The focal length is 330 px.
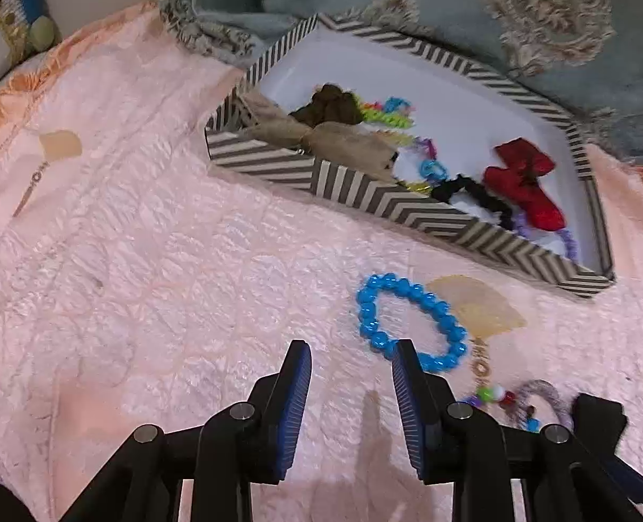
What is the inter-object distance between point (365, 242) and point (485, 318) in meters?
0.094

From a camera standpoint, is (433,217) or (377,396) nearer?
(377,396)

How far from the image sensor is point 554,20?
242mm

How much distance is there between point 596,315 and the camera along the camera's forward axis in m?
0.204

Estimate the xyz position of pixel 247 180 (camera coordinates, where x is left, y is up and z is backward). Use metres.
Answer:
(0.052, 0.055, -0.217)

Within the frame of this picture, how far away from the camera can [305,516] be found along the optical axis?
12.2 cm

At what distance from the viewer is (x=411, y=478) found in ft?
0.449

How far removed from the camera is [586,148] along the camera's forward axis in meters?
0.293

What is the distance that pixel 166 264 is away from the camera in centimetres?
17.3

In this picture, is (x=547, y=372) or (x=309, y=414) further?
(x=547, y=372)

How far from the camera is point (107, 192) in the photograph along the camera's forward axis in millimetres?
174

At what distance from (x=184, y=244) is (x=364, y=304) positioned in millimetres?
111

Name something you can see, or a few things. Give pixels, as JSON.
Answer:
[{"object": "blue bracelet", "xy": [408, 320]}]

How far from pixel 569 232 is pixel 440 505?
249 millimetres

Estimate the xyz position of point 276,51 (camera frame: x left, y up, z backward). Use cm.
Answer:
(4.6, 19.1, -25.2)

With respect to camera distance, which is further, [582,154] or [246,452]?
[582,154]

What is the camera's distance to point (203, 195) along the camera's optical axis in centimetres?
20.5

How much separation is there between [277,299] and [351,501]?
11.5 centimetres
